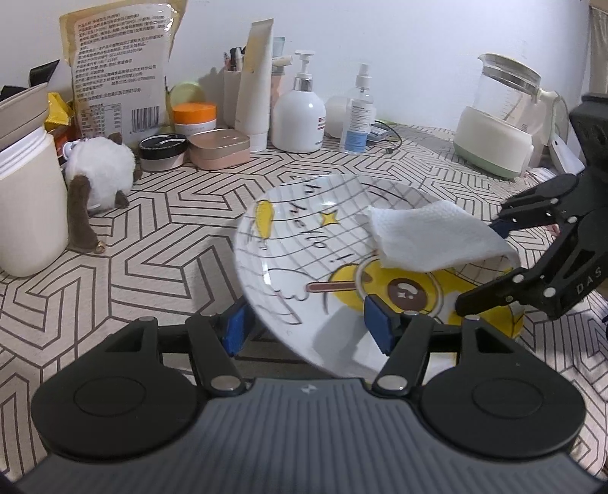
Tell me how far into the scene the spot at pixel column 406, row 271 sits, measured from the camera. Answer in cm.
Around 20 centimeters.
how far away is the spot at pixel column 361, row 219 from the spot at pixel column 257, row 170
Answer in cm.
Around 15 centimeters.
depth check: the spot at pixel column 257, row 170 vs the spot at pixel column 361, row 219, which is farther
The spot at pixel column 257, row 170.
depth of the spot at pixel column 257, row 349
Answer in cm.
Around 15 centimeters.
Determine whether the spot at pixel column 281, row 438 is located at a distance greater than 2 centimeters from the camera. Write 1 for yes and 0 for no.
1
